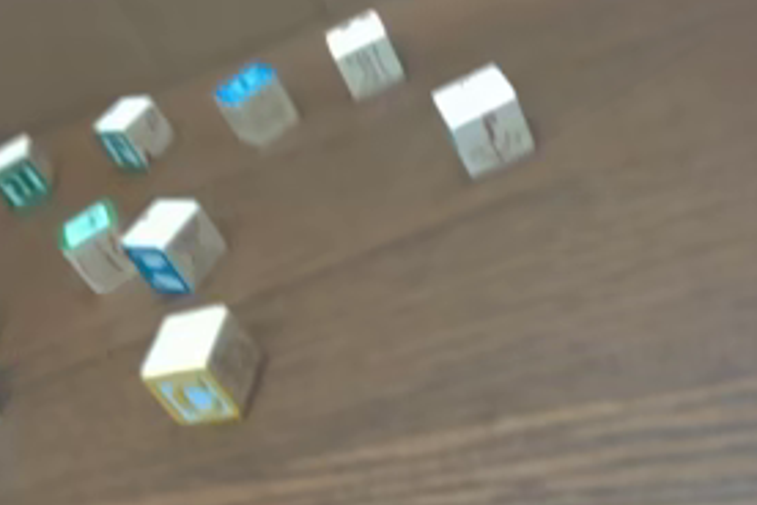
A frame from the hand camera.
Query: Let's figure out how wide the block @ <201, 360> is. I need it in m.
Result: 0.041 m, roughly.
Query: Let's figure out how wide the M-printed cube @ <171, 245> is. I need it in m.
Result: 0.041 m, roughly.
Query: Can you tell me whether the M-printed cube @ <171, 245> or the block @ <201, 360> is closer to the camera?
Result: Should be the block.
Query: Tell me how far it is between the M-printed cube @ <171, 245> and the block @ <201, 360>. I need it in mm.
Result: Roughly 96 mm in a straight line.
